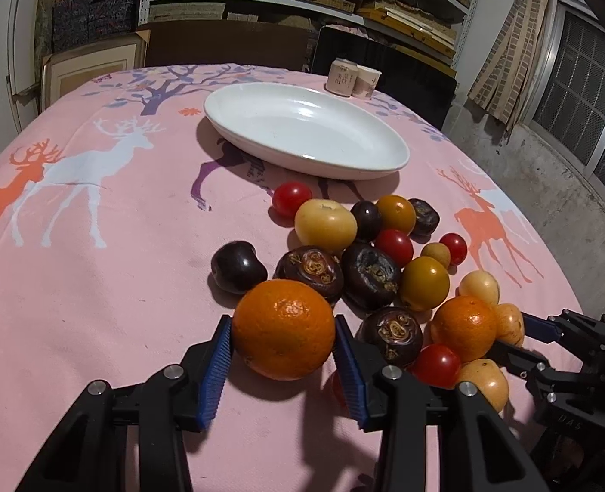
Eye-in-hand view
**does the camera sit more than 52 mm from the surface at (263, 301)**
yes

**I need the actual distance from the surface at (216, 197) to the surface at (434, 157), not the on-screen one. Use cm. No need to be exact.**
~39 cm

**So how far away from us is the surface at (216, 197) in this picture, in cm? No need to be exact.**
~20 cm

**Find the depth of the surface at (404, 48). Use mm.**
~1187 mm

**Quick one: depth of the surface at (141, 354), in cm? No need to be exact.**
~11 cm

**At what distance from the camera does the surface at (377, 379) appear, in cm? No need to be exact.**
~7 cm

